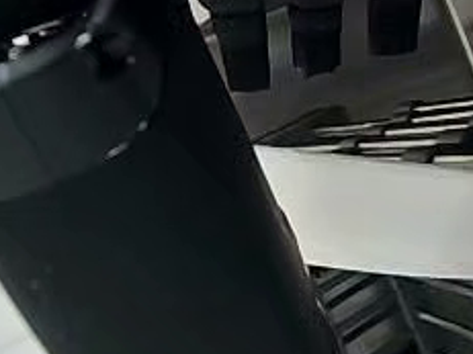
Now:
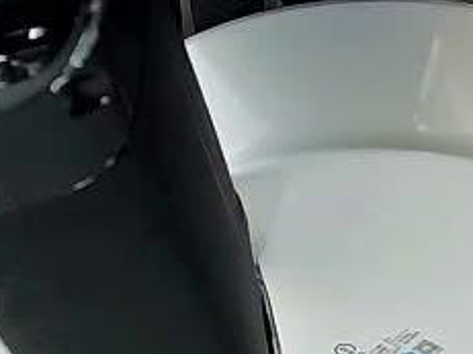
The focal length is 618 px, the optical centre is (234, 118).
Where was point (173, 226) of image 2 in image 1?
on the gripper
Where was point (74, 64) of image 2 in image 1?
moved
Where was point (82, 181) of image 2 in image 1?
on the gripper
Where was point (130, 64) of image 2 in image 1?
on the gripper
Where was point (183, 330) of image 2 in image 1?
on the gripper
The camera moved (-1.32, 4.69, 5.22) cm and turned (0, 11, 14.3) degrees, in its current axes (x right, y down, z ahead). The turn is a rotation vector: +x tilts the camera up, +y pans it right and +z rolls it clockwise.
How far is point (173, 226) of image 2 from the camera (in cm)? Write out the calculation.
In image 1: it moves with the camera, so can't triangulate
Estimated depth ≈ 6.5 cm
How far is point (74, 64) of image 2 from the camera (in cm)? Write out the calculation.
In image 1: it moved, so can't triangulate
Estimated depth ≈ 5.5 cm
